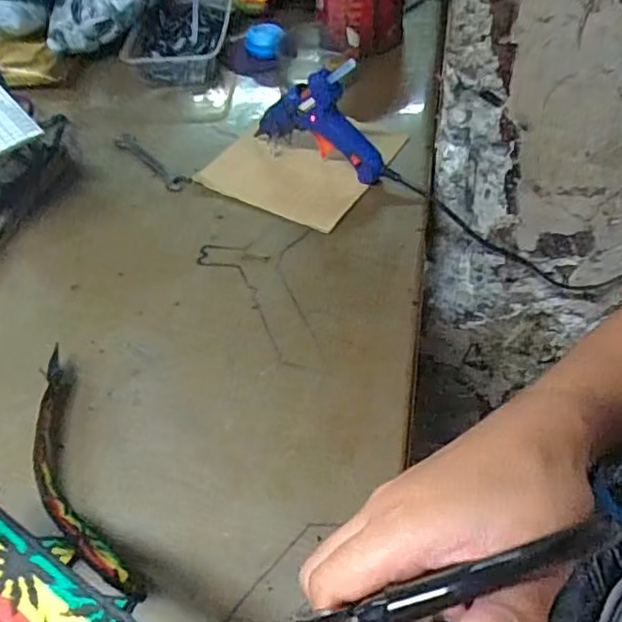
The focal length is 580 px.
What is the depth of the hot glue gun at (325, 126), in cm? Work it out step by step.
Opposite edges: (338, 66), (372, 185)
Physical span across the line of sight ~ 11.4 cm
Span in pixels = sqrt((372 - 338)**2 + (185 - 66)**2) = 124 px
Distance from the camera = focal length * physical span / span in pixels = 580 * 11.4 / 124 = 53.3 cm
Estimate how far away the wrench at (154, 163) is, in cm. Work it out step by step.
Opposite edges: (116, 138), (183, 186)
Physical span across the line of sight ~ 8.6 cm
Span in pixels = sqrt((183 - 116)**2 + (186 - 138)**2) = 82 px
Distance from the camera = focal length * physical span / span in pixels = 580 * 8.6 / 82 = 60.8 cm
